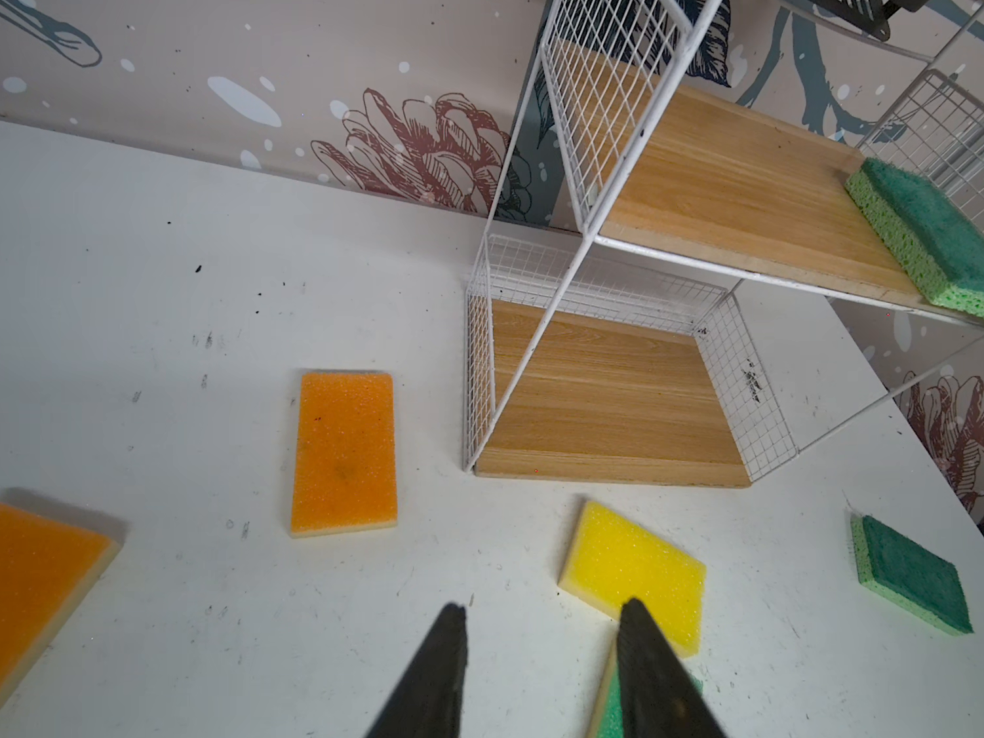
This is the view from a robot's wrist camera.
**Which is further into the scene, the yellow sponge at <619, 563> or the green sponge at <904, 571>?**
The green sponge.

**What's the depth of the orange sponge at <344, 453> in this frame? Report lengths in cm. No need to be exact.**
Approx. 32 cm.

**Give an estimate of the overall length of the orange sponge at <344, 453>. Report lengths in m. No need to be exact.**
Approx. 0.12 m.

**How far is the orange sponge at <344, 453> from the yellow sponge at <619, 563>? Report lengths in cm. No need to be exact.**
Approx. 23 cm.

